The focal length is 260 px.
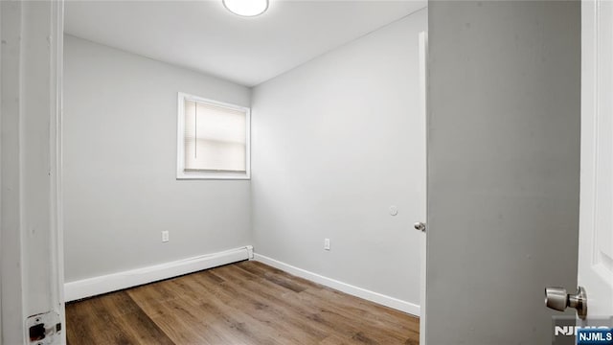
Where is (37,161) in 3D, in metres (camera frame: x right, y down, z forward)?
(-0.42, -0.02, 0.40)

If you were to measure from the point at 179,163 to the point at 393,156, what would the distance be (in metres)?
2.39

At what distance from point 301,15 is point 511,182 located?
1.98 meters

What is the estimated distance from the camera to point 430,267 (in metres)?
0.94

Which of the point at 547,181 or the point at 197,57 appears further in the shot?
the point at 197,57

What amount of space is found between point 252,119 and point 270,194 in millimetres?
1129

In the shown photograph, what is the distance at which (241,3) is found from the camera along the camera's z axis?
1914 millimetres

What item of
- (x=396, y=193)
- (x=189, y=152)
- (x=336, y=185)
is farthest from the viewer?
(x=189, y=152)

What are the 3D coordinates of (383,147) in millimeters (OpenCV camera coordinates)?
(683, -225, 2291)

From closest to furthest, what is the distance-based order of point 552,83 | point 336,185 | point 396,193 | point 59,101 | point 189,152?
1. point 59,101
2. point 552,83
3. point 396,193
4. point 336,185
5. point 189,152

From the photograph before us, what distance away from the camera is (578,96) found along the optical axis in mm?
689

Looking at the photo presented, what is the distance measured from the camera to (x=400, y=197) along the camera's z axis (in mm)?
2176

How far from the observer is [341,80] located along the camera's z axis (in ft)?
8.53

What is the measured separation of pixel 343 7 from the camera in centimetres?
201

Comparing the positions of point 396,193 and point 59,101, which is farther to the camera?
point 396,193

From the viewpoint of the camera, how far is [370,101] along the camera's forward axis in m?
2.37

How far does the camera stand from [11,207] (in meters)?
0.38

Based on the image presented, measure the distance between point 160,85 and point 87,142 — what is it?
935mm

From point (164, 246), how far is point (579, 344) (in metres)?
3.27

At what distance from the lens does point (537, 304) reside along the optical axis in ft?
2.43

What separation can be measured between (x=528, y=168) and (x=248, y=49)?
2592 millimetres

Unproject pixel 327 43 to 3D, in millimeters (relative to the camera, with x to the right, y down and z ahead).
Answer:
(203, -1267, 2545)
